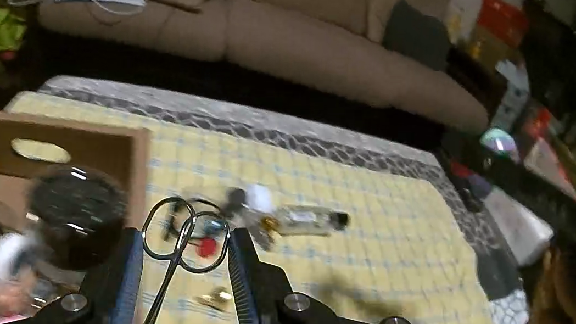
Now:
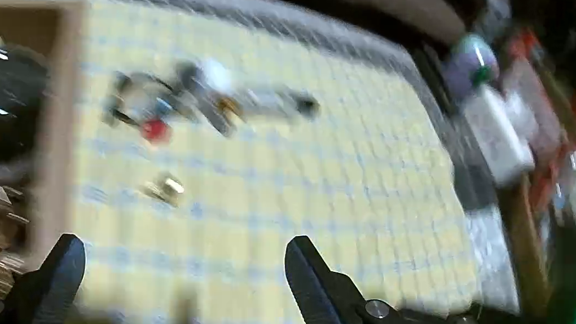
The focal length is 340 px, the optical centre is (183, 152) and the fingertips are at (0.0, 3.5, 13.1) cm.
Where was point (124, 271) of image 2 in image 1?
out of view
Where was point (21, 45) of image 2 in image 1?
[95, 168]
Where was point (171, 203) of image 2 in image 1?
[220, 309]
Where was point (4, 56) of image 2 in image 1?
[83, 177]
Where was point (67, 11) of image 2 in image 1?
[133, 140]
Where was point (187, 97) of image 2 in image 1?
[235, 218]
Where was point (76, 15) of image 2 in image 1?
[140, 143]
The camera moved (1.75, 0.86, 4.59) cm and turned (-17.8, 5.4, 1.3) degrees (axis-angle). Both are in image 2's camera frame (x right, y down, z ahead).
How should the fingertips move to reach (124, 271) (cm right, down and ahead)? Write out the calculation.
Match in image 1: out of view, so can't triangulate
Depth by eye ≈ 23.3 cm
Right of the camera ≈ -4.3 cm
Down from the camera ≈ 8.6 cm
Offset = (right, down, depth) - fingertips = (-4.3, 8.6, 23.3) - (0.0, 3.5, 13.1) = (-4.3, 5.1, 10.2) cm
Would the fingertips close on that exact spot? no
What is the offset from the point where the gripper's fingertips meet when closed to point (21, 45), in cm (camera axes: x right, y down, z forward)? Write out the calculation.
Match in image 1: (95, 168)
Lens distortion: too large to triangulate
Depth by eye ≈ 27.3 cm
Right of the camera ≈ -14.8 cm
Down from the camera ≈ -9.7 cm
Offset = (right, down, depth) - fingertips = (-14.8, -9.7, 27.3) - (0.0, 3.5, 13.1) = (-14.8, -13.2, 14.2) cm
Would the fingertips close on that exact spot? no
